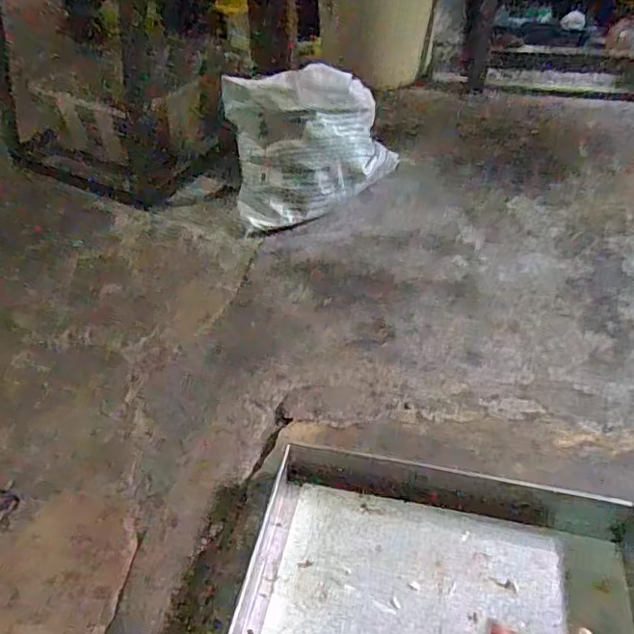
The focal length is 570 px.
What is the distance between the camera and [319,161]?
1.167 meters

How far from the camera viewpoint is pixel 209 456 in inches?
33.58

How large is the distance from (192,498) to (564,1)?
1.810 meters

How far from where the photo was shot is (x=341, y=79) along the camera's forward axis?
44.68 inches

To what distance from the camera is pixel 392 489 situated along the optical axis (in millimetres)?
796

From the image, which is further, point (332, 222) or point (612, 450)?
point (332, 222)

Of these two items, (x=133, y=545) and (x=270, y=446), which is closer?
(x=133, y=545)

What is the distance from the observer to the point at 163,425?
0.891 metres

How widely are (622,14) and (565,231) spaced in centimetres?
95.9

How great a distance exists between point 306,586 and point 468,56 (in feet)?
5.718

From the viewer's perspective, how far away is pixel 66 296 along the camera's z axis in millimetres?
1107

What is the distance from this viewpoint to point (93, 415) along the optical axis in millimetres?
920

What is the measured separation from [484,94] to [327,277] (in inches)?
38.16

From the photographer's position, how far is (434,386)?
3.061ft

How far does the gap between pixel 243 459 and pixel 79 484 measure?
0.784ft

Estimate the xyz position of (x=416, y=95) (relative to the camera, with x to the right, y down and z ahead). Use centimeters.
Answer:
(29.7, -65.9, 169.9)

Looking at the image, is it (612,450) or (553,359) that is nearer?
(612,450)

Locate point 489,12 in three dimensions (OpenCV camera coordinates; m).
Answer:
(0.547, -0.964, 1.804)

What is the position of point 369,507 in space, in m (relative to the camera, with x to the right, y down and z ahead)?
(0.072, 0.261, 0.781)

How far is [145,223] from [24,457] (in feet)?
1.928

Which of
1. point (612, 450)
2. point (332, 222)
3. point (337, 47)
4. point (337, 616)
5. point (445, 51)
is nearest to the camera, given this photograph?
point (337, 616)

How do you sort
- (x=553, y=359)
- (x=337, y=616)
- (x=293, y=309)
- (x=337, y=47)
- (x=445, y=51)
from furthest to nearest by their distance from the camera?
(x=445, y=51) → (x=337, y=47) → (x=293, y=309) → (x=553, y=359) → (x=337, y=616)

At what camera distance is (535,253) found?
46.07 inches
